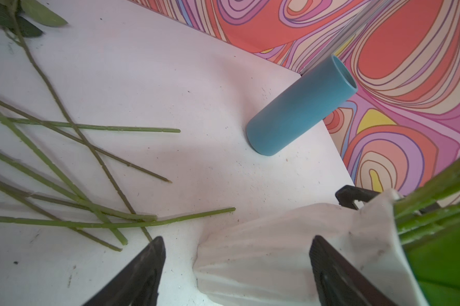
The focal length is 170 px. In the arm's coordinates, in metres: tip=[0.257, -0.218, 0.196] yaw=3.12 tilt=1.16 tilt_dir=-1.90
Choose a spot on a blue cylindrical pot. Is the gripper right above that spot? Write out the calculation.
Blue cylindrical pot: at (327, 85)
Spot straight below the gripper: (156, 262)
Gap right in the image: about 0.158 m
Gap up in the image: about 0.220 m
Image right, in the arm's axes = (cos(yaw), sin(yaw)) = (cos(3.12), sin(3.12)) = (-1.000, 0.022)
Image up, in the arm's axes = (-sin(yaw), cos(yaw)) = (-0.022, -1.000)
Move = gap right * image right + gap up * image up = 0.158 * (-1.000, 0.022) + 0.220 * (-0.022, -1.000) = (-0.163, -0.217) m
Goal = tip + move = (0.257, -0.218) + (-0.163, -0.217) = (0.094, -0.435) m
Length of the move = sqrt((-0.163)^2 + (-0.217)^2) = 0.271 m
Lined up (within 0.02 m)? 0.271 >= 0.02, so no
